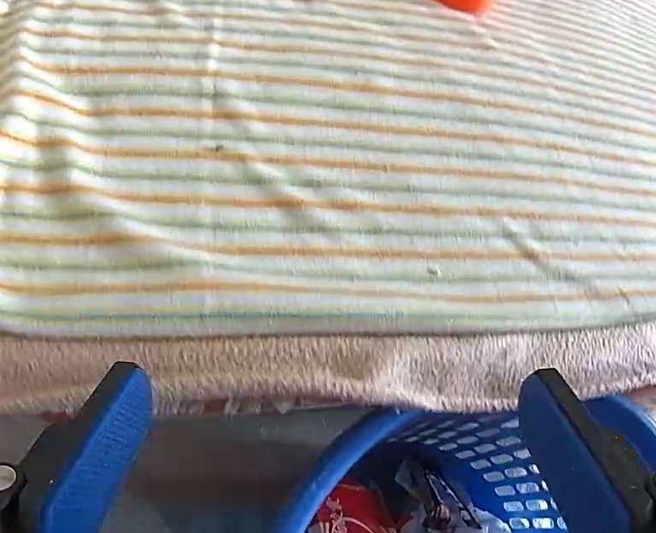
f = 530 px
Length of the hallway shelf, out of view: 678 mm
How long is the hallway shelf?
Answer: The hallway shelf is 678 mm long.
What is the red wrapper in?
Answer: A blue plastic basket.
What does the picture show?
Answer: A striped cloth lies over a fuzzy beige layer, with a blue plastic basket holding wrappers below its edge and two blue gripper fingers in front.
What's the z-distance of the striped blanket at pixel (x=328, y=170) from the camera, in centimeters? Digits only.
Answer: 18.9
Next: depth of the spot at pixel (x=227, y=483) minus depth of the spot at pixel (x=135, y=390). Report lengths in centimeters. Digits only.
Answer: 30.3
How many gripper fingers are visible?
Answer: There are two gripper fingers.
